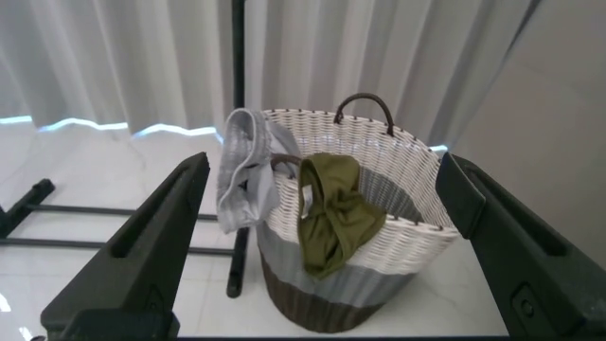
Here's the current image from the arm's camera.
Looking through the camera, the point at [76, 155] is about 125 cm away.
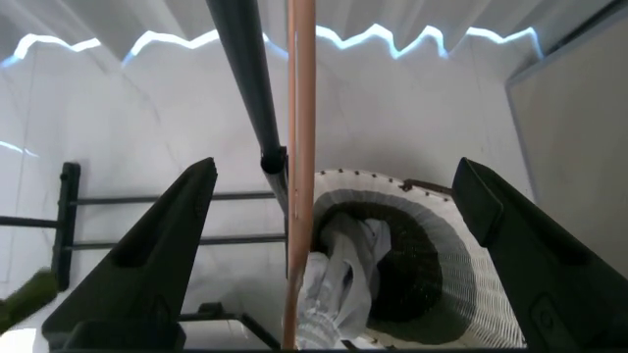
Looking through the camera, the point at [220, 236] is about 104 cm away.
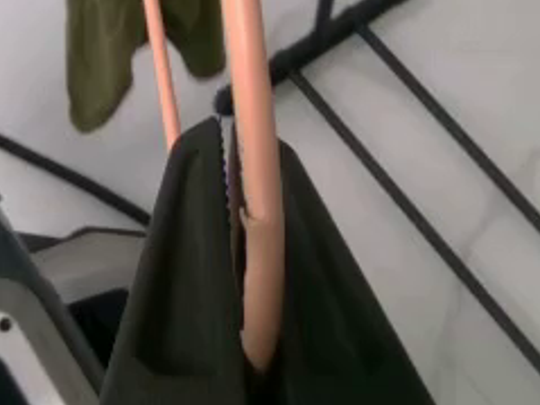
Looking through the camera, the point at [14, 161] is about 116 cm away.
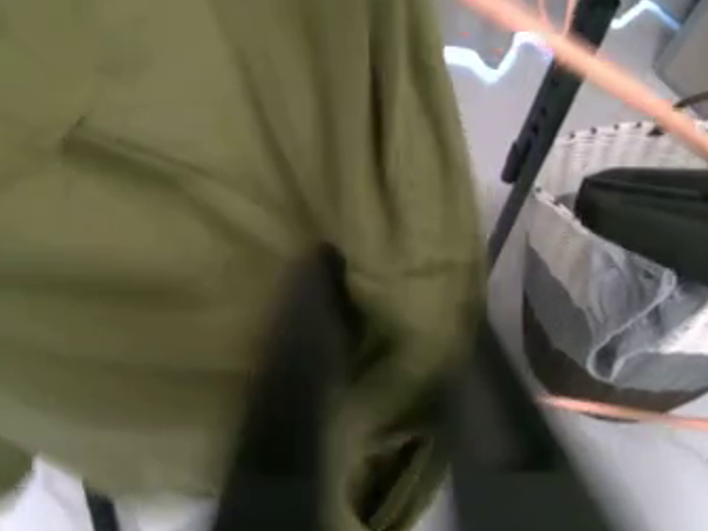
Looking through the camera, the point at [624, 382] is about 113 cm away.
